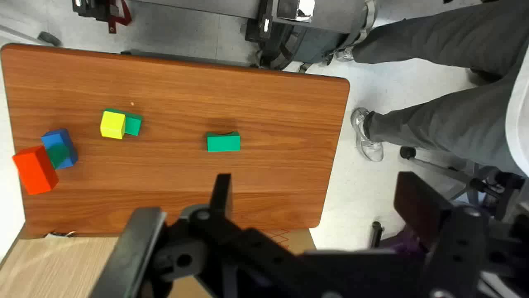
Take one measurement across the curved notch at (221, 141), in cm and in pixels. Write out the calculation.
Physical size ≈ 6.0 cm
Opposite edges: (206, 142), (240, 141)
Size in the image = sqrt((240 - 206)^2 + (142 - 141)^2) = 34 px
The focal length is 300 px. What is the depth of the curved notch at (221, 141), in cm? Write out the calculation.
Depth = focal length * physical size / size in the image = 300 * 6.0 / 34 = 52.9 cm
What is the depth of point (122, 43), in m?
1.122
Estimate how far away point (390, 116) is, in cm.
111.3
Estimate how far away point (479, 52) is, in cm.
73.8
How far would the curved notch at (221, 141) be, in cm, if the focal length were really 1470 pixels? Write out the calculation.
Depth = focal length * physical size / size in the image = 1470 * 6.0 / 34 = 259.4 cm
